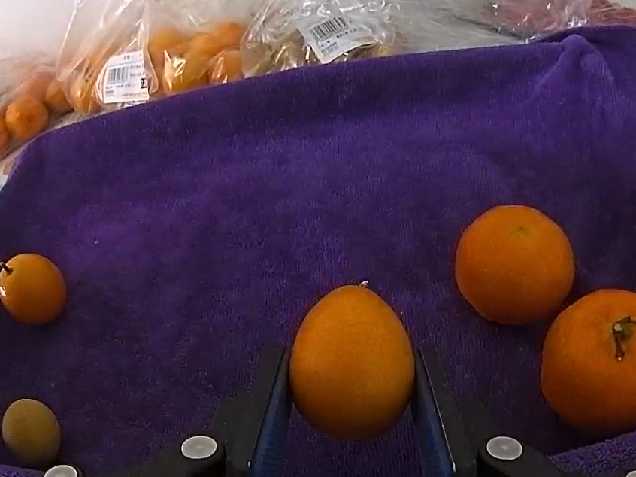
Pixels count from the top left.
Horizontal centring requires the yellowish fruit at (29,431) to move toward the right.
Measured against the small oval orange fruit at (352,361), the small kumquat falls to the left in the image.
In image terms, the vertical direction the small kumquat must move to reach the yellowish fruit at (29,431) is down.
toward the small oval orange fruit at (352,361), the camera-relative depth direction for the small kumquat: closer
